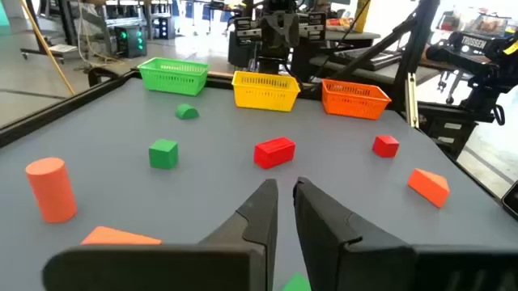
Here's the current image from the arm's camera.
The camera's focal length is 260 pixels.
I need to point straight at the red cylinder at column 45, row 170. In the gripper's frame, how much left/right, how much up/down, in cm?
It's 21.2 centimetres to the left and 4.7 centimetres down.

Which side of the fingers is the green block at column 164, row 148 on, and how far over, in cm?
About 14.2 centimetres to the left.

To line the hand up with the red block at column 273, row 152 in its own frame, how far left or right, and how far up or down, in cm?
To line the gripper up with the red block at column 273, row 152 in its own frame, it should move 0.8 centimetres to the right and 8.2 centimetres down.

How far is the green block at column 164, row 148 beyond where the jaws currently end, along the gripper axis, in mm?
237 millimetres forward.

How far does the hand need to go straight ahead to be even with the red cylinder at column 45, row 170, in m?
0.123 metres.

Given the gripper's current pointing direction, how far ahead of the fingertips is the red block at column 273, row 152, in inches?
It's 10.4 inches.

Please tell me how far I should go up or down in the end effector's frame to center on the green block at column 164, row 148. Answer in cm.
The up/down offset of the green block at column 164, row 148 from the tool axis, in the gripper's own frame, is 6.6 centimetres down.

